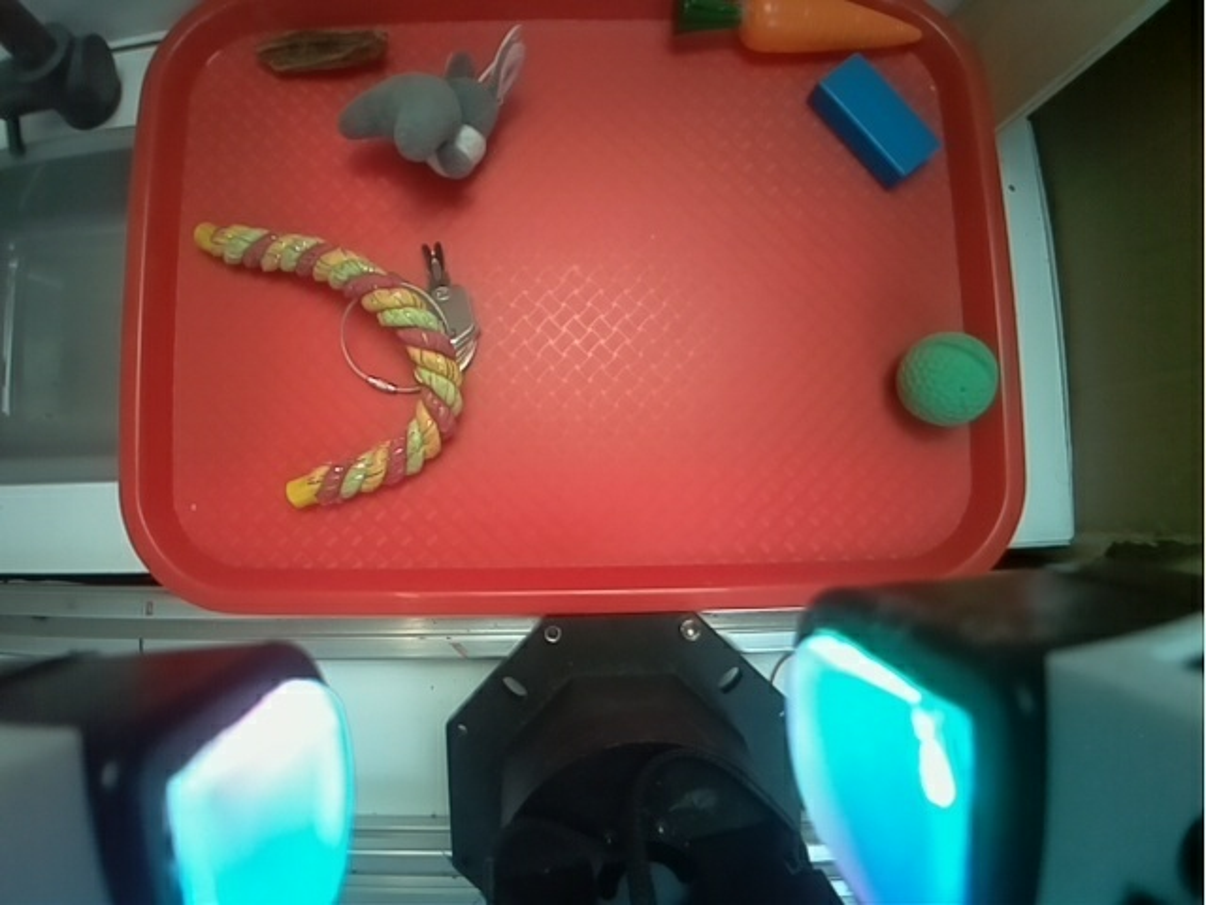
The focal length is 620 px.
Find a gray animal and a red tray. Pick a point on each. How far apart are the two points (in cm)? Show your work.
Gray animal: at (428, 112), depth ≈ 24.7 cm
Red tray: at (566, 555), depth ≈ 29.2 cm
Difference across the image ≈ 19.4 cm
Depth difference = 29.2 − 24.7 = 4.5 cm
Total distance = √(difference across the image² + depth difference²) = √(19.4² + 4.5²) = 19.9 cm
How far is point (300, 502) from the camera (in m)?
0.283
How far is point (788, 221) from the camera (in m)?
0.303
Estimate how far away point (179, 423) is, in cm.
28.9
